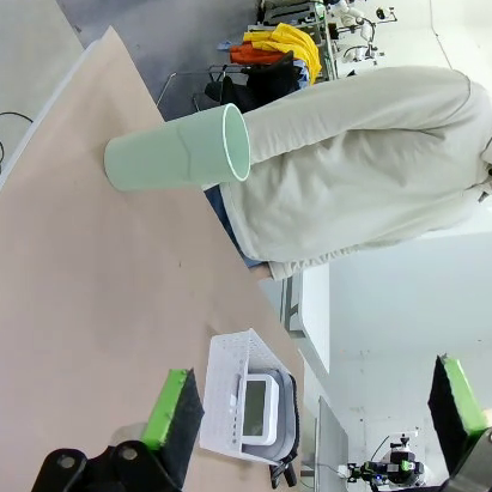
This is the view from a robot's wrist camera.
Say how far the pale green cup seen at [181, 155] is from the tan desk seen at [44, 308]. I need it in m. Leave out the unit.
0.210
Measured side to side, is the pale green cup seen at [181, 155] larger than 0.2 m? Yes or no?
No.
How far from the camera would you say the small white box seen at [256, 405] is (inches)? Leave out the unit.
30.7
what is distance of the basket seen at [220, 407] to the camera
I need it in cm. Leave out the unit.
65.5
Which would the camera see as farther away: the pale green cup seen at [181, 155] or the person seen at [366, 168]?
person
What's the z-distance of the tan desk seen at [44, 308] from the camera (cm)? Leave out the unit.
36.7
